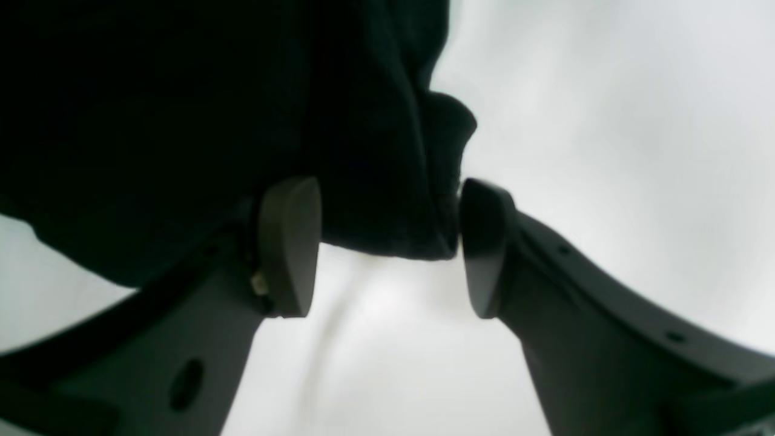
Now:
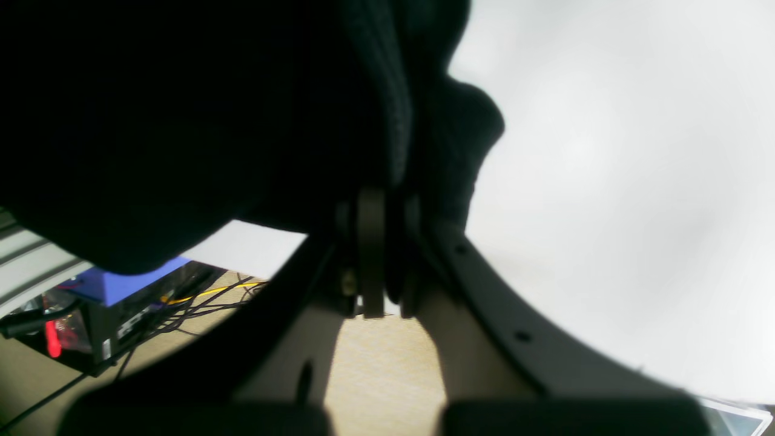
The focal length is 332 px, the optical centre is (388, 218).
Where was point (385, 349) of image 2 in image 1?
out of view
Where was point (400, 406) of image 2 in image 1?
out of view
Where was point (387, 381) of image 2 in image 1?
out of view
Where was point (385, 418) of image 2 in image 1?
out of view
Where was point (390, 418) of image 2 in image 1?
out of view
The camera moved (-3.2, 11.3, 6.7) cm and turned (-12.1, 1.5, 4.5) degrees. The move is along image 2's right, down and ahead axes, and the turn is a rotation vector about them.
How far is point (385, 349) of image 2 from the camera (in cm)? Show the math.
In image 1: out of view, so can't triangulate
Depth ≈ 112.7 cm
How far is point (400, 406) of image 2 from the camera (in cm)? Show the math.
In image 1: out of view, so can't triangulate
Depth ≈ 120.6 cm
